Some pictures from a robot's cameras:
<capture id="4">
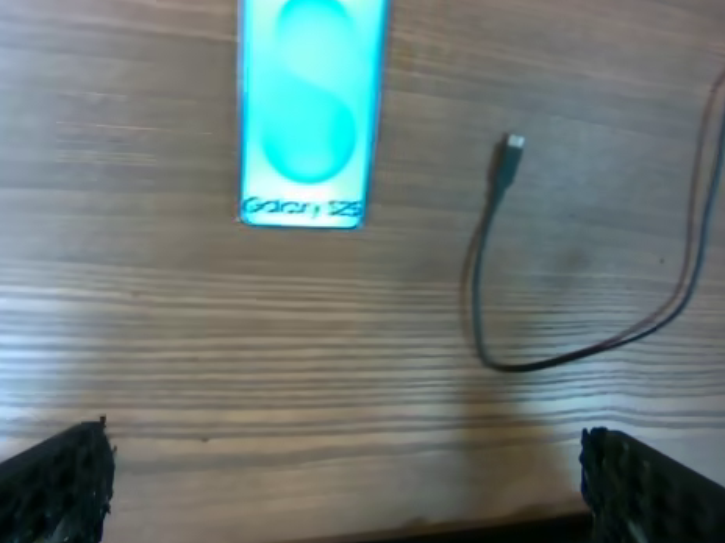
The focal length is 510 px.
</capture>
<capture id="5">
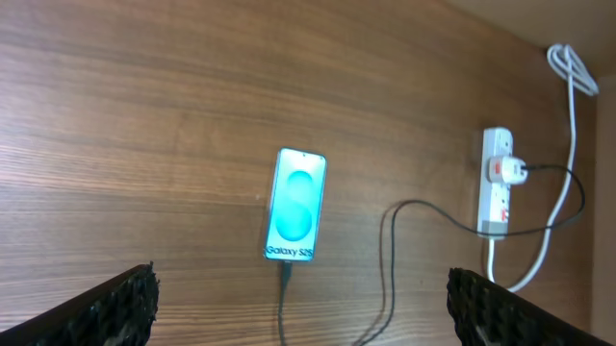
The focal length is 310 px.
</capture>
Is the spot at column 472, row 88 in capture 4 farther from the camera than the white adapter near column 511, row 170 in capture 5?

no

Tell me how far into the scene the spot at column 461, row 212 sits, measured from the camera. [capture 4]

314 mm

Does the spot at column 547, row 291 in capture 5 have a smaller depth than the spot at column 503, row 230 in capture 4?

no

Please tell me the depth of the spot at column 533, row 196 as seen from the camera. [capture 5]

655 mm

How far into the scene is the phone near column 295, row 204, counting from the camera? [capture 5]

415 mm

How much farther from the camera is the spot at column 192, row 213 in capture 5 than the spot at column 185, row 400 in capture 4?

51 mm

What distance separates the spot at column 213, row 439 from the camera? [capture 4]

331 mm

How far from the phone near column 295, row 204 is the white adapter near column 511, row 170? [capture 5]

389 mm

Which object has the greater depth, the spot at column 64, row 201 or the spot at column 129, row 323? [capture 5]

the spot at column 64, row 201

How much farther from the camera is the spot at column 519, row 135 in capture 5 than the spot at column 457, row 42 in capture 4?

362 mm

